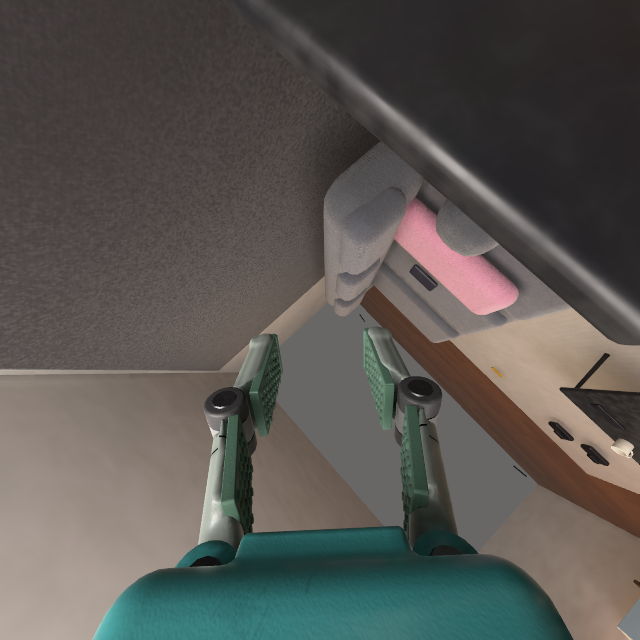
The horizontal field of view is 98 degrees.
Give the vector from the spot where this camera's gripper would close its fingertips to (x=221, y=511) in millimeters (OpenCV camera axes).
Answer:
(-26, 26, -65)

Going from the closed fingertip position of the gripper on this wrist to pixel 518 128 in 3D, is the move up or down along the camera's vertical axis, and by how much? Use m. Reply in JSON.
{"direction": "up", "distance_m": 0.134}

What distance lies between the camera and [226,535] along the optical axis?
0.223 ft

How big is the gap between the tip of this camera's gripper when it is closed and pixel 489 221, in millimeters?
133

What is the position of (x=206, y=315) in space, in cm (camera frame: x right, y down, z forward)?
(-99.7, -4.0, 243.2)

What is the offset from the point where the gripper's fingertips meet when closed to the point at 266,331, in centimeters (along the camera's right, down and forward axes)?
(-91.7, 17.5, 460.6)

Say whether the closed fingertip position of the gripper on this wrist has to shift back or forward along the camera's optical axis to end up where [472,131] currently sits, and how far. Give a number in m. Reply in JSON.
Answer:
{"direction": "forward", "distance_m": 0.028}

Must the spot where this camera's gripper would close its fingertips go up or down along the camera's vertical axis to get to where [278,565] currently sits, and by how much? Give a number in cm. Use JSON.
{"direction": "down", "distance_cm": 2.0}

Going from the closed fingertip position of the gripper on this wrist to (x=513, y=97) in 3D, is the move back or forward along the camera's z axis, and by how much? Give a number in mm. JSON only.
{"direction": "forward", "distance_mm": 31}

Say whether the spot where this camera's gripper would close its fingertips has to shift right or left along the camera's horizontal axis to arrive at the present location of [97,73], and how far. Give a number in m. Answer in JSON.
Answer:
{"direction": "left", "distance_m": 0.645}

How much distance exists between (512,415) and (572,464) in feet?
2.969

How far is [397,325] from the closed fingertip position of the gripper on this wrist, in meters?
5.743

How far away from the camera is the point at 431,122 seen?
0.539 feet

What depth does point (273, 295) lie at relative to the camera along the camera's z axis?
3.271 metres

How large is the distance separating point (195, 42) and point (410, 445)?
1335mm

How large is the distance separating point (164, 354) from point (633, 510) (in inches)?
233.12

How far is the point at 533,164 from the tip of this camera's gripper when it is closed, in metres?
0.165

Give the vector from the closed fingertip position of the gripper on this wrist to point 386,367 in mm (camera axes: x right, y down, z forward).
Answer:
(26, -3, -24)

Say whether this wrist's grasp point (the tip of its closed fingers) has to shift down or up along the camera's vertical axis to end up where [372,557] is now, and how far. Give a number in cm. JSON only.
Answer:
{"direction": "down", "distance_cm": 1.9}

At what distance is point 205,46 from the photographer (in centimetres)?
93.9
